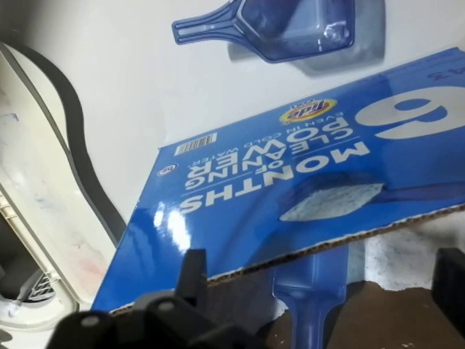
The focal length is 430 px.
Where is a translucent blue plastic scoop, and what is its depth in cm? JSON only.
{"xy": [287, 29], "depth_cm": 36.7}
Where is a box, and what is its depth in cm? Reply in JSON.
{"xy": [450, 134], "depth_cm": 23.3}
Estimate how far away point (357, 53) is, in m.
0.380
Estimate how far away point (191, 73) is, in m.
0.386
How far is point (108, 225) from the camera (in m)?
0.447
